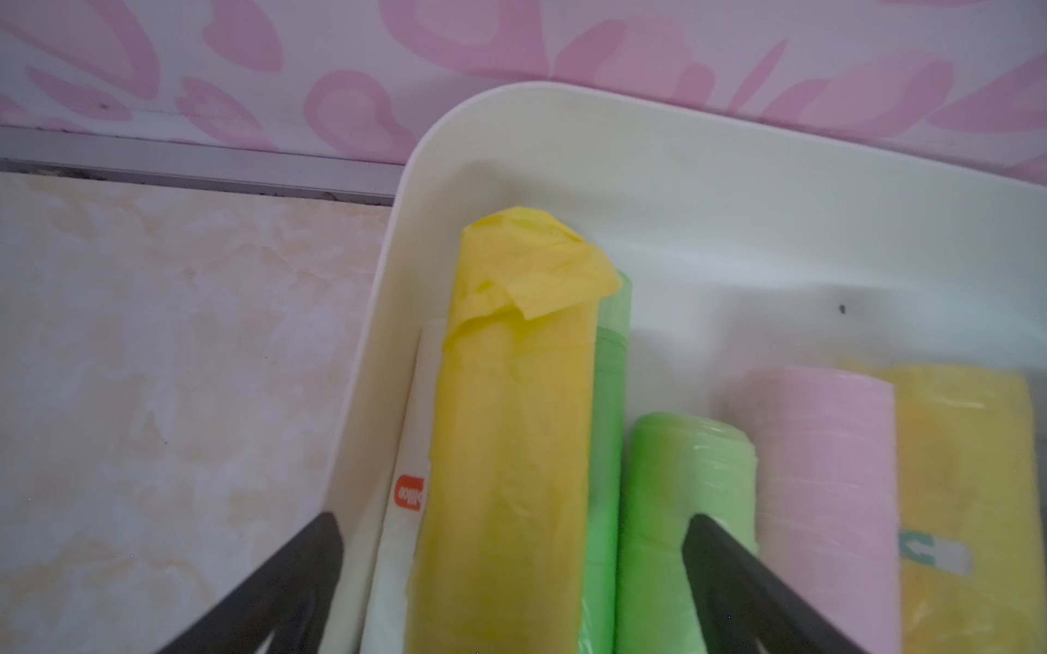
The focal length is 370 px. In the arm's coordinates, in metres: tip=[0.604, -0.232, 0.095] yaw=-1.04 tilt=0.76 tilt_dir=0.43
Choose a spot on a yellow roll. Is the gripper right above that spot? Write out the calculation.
Yellow roll: at (499, 555)
Spot straight below the gripper: (512, 533)
Gap right in the picture ≈ -0.003 m
Gap up in the picture ≈ -0.004 m
Picture right, in the arm's axes = (cos(yaw), sin(yaw)) = (cos(-1.04), sin(-1.04)) = (0.506, -0.862)
Picture up, in the arm's axes = (-sin(yaw), cos(yaw)) = (0.862, 0.506)
Move = gap right × picture right + gap up × picture up = -0.003 × (0.506, -0.862) + (-0.004) × (0.862, 0.506) = (-0.005, 0.001) m
Goal = tip + move = (0.604, -0.232) + (-0.005, 0.001) = (0.599, -0.231) m
Distance to move = √((-0.005)² + 0.001²) = 0.005 m
Lined up (within 0.02 m)? 0.005 < 0.02, so yes
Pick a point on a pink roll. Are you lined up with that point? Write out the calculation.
Pink roll: at (816, 416)
Spot straight below the gripper: (512, 533)
Gap right in the picture ≈ 0.123 m
Gap up in the picture ≈ 0.030 m
Picture right, in the arm's axes = (cos(yaw), sin(yaw)) = (cos(-1.04), sin(-1.04)) = (0.506, -0.862)
Picture up, in the arm's axes = (-sin(yaw), cos(yaw)) = (0.862, 0.506)
Move = gap right × picture right + gap up × picture up = 0.123 × (0.506, -0.862) + 0.030 × (0.862, 0.506) = (0.088, -0.091) m
Goal = tip + move = (0.604, -0.232) + (0.088, -0.091) = (0.692, -0.323) m
Distance to move = √(0.088² + (-0.091)²) = 0.127 m
Lined up (within 0.02 m)? 0.127 ≥ 0.02, so no
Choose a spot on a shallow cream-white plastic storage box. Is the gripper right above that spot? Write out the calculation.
Shallow cream-white plastic storage box: at (798, 248)
Spot straight below the gripper: (512, 533)
Gap right in the picture ≈ 0.144 m
Gap up in the picture ≈ 0.105 m
Picture right, in the arm's axes = (cos(yaw), sin(yaw)) = (cos(-1.04), sin(-1.04)) = (0.506, -0.862)
Picture up, in the arm's axes = (-sin(yaw), cos(yaw)) = (0.862, 0.506)
Move = gap right × picture right + gap up × picture up = 0.144 × (0.506, -0.862) + 0.105 × (0.862, 0.506) = (0.163, -0.071) m
Goal = tip + move = (0.604, -0.232) + (0.163, -0.071) = (0.767, -0.303) m
Distance to move = √(0.163² + (-0.071)²) = 0.178 m
Lined up (within 0.02 m)? 0.178 ≥ 0.02, so no
